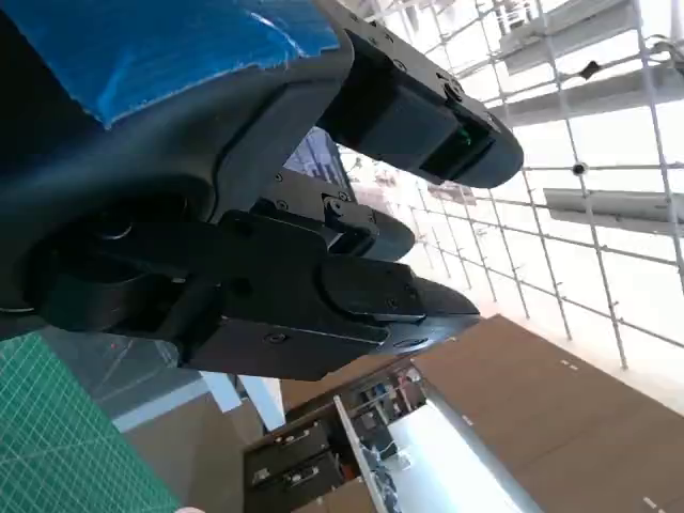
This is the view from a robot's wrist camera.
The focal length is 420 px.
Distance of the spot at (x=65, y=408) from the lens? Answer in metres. 0.363m
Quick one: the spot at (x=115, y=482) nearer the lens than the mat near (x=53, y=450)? nope
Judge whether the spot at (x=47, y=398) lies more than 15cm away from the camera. yep
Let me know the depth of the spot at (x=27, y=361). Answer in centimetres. 34.2cm
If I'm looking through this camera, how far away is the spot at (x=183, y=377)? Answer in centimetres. 127.5cm
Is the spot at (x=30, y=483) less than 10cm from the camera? nope
